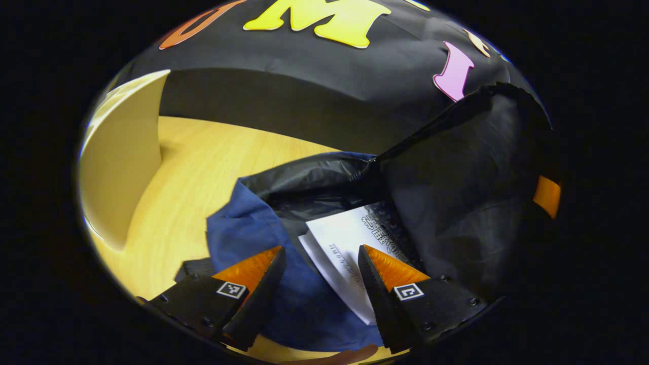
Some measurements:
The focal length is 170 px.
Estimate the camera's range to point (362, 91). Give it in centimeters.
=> I'd say 32.0 centimeters.
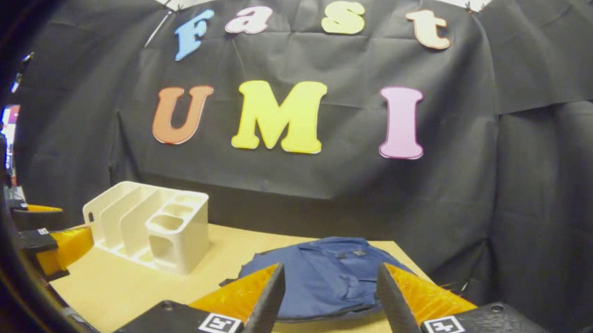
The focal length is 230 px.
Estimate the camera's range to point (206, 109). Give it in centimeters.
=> I'd say 91.0 centimeters.
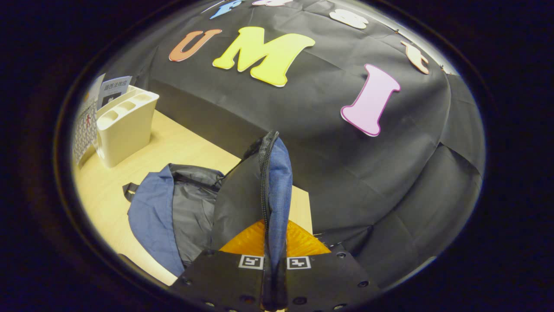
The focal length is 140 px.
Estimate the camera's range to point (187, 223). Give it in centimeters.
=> I'd say 23.4 centimeters.
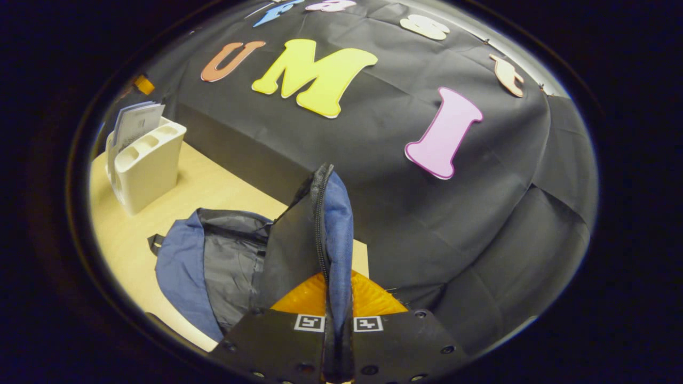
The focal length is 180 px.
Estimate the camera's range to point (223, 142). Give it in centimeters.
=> I'd say 51.7 centimeters.
